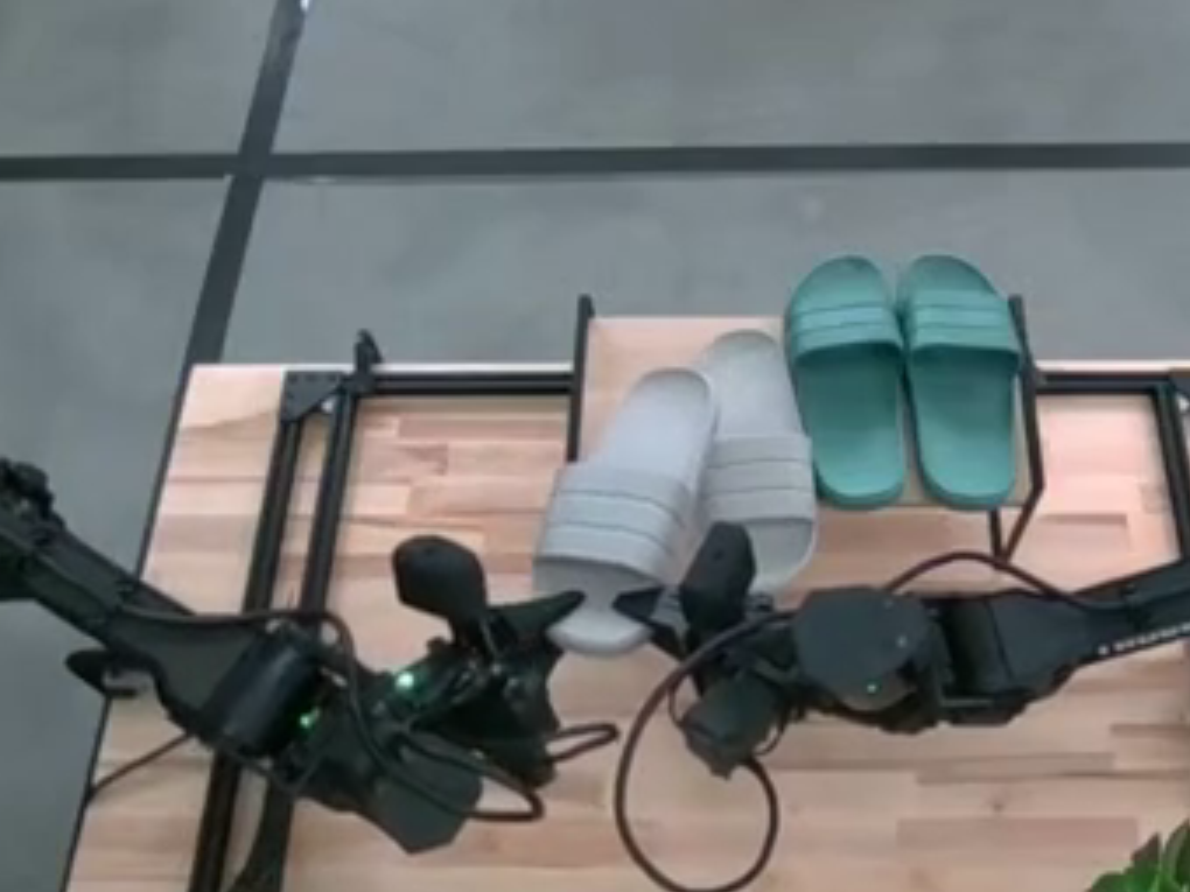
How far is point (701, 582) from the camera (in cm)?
64.9
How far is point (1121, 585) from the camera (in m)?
0.666
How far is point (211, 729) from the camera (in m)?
0.611
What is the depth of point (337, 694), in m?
0.632
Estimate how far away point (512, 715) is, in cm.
65.0
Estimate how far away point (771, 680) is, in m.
0.686
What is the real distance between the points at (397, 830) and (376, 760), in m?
0.039
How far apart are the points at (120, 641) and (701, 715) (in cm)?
33.5
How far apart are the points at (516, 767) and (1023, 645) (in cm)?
33.6
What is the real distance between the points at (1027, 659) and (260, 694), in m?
0.441
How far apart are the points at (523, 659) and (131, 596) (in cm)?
23.6
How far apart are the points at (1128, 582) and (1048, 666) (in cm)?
7.1
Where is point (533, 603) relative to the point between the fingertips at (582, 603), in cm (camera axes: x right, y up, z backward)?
-3.1, 0.1, 1.8
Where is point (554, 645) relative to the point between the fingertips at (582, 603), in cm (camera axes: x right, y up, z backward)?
-1.6, -2.7, 2.3
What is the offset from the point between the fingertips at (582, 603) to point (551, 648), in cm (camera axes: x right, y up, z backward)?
-1.8, -2.9, 2.5
